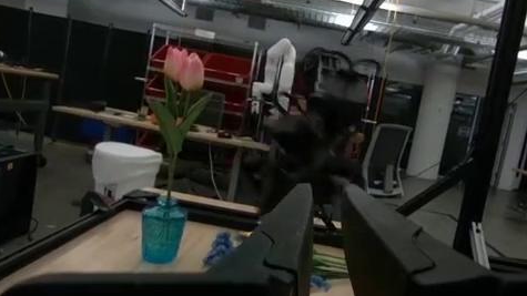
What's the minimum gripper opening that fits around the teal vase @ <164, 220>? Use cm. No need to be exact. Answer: About 6 cm.
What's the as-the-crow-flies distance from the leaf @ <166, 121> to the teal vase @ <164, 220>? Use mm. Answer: About 163 mm.
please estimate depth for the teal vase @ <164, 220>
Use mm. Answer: About 567 mm.
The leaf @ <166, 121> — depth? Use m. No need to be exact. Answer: About 0.52 m.
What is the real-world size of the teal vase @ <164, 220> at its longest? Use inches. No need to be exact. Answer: About 4 in.
